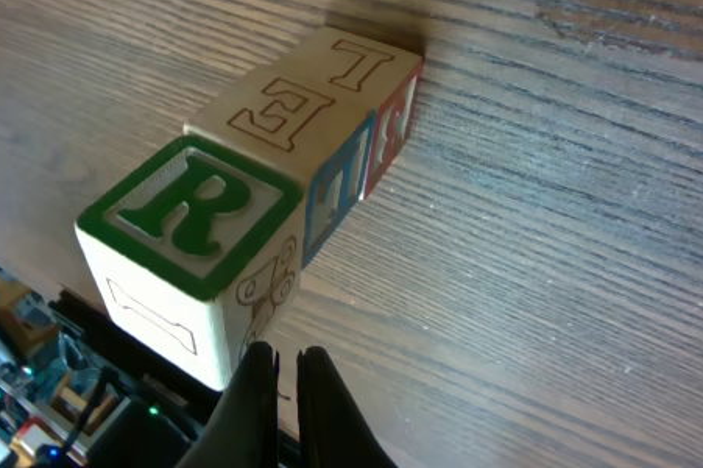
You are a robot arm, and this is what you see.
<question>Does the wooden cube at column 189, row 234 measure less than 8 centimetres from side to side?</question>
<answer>Yes</answer>
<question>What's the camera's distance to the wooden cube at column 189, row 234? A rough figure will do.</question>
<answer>Around 8 centimetres</answer>
